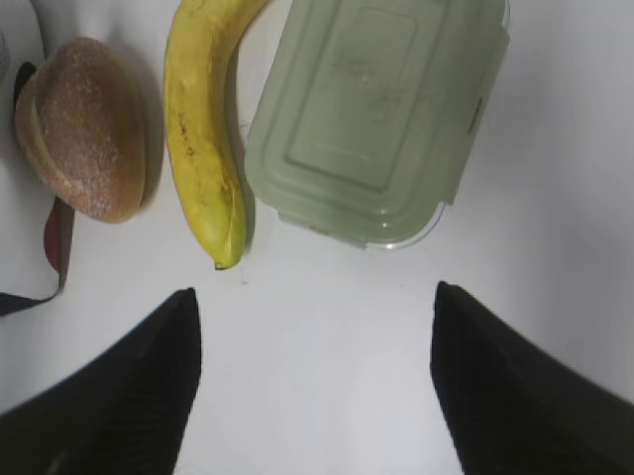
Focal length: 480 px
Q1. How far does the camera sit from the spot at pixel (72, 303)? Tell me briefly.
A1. About 33.8 centimetres from the camera.

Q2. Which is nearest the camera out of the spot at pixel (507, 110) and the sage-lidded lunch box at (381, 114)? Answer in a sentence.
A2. I'd say the sage-lidded lunch box at (381, 114).

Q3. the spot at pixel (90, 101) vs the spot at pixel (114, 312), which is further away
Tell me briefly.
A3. The spot at pixel (114, 312), by depth.

